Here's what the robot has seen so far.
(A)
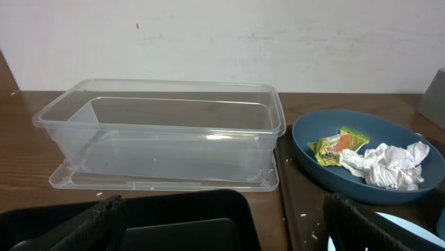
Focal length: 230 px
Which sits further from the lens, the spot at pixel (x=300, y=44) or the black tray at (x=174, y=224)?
the spot at pixel (x=300, y=44)

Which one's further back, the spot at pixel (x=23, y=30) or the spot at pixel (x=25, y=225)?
the spot at pixel (x=23, y=30)

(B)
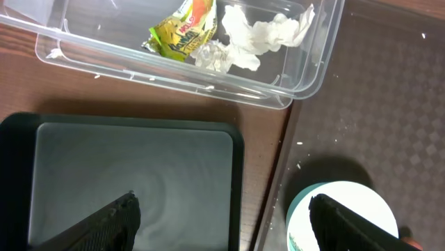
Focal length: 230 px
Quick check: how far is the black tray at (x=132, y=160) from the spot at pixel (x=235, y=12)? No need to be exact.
21 cm

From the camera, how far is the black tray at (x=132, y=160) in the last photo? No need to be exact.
28 cm

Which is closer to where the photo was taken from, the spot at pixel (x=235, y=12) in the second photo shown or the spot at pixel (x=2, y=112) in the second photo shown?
the spot at pixel (x=235, y=12) in the second photo shown

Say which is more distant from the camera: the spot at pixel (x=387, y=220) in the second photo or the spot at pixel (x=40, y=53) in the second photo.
the spot at pixel (x=40, y=53) in the second photo

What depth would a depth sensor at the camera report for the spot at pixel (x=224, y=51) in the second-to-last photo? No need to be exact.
57 cm

